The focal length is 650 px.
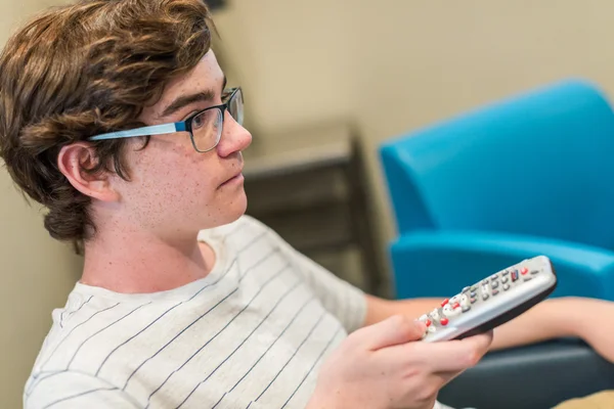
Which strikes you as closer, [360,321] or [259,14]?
[360,321]

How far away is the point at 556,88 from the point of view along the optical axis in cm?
154

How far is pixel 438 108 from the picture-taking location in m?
2.19

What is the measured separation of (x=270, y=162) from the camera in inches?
79.7

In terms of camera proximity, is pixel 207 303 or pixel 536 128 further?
pixel 536 128

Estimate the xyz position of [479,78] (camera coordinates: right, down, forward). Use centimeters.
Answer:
(56, -41, 212)

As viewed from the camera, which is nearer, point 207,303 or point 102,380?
point 102,380

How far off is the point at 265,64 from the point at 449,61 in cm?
62

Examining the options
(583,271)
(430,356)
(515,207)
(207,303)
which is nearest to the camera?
(430,356)

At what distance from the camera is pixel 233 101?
0.90 metres

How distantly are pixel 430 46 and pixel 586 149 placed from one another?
783 millimetres

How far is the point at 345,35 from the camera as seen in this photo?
215cm

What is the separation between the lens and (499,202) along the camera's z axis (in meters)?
1.39

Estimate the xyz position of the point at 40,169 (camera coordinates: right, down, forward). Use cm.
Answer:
(-33, -4, 81)

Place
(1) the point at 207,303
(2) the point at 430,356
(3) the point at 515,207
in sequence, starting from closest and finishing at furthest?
(2) the point at 430,356 → (1) the point at 207,303 → (3) the point at 515,207

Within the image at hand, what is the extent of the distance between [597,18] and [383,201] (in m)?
0.90

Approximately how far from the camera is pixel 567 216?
1463 mm

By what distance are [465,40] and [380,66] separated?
284mm

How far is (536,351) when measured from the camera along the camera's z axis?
3.31 ft

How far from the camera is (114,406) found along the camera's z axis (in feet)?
2.31

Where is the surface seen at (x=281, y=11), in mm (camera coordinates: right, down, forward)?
(-83, -640, 2158)

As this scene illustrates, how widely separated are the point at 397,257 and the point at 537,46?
1.05 m

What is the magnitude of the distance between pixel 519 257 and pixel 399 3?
120 cm
